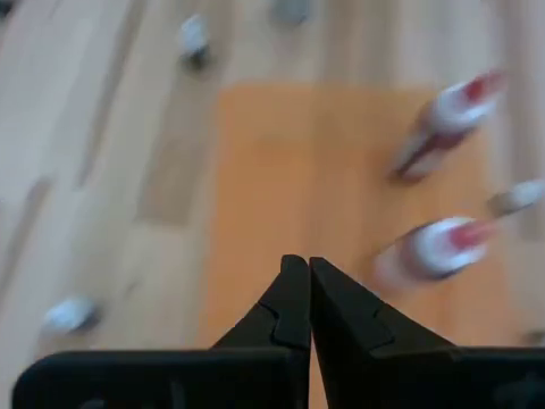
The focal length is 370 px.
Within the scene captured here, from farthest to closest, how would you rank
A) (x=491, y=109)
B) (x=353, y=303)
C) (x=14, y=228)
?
(x=491, y=109), (x=14, y=228), (x=353, y=303)

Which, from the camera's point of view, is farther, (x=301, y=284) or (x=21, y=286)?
(x=21, y=286)

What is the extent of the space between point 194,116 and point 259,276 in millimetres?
153

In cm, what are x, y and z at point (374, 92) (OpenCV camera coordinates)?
(9.6, -10.5, 34.6)

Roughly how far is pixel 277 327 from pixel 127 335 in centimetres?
23.6

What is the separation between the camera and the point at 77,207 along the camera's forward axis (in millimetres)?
294

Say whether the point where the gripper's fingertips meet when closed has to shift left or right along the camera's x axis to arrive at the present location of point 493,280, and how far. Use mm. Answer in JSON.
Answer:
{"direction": "right", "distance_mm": 165}

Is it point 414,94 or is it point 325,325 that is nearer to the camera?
point 325,325

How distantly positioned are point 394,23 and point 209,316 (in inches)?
13.24

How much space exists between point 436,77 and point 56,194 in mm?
359

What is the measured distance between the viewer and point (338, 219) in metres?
0.301

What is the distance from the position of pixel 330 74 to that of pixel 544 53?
8.87 inches

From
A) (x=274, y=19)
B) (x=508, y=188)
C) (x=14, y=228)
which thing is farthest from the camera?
(x=274, y=19)

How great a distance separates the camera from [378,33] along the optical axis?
1.219ft

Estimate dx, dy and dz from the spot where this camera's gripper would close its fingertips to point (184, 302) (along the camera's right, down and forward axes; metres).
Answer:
(-0.076, 0.054, 0.164)

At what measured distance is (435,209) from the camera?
30.9 cm

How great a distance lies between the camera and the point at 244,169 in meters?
0.313

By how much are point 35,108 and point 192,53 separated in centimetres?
14.7

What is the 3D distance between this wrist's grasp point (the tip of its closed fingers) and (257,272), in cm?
17.9

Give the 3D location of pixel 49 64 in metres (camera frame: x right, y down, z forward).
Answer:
(-0.208, -0.130, 0.341)

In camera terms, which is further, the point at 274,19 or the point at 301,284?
the point at 274,19

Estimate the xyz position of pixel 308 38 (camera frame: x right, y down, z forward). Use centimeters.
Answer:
(3.5, -16.5, 36.5)

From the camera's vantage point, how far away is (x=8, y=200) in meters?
0.294

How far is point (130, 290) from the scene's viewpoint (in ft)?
0.900

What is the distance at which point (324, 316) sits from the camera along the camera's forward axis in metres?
0.083

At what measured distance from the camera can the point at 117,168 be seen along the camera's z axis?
1.008ft

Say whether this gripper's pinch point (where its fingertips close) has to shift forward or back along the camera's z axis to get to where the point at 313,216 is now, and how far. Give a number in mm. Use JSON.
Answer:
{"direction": "forward", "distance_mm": 192}
